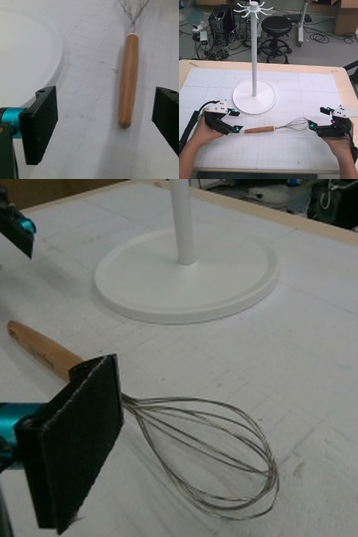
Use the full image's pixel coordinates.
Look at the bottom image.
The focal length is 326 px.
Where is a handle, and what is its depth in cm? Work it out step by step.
Position in the image: (41, 351)
Edges: (34, 357), (47, 337)
Apparent size = sqrt((47 - 34)^2 + (357 - 337)^2) = 24 px
Physical size: about 1.9 cm
Depth = focal length * physical size / apparent size = 326 * 1.9 / 24 = 25.8 cm
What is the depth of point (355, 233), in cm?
43.7
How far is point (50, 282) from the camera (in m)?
0.373
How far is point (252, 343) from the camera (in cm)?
27.5
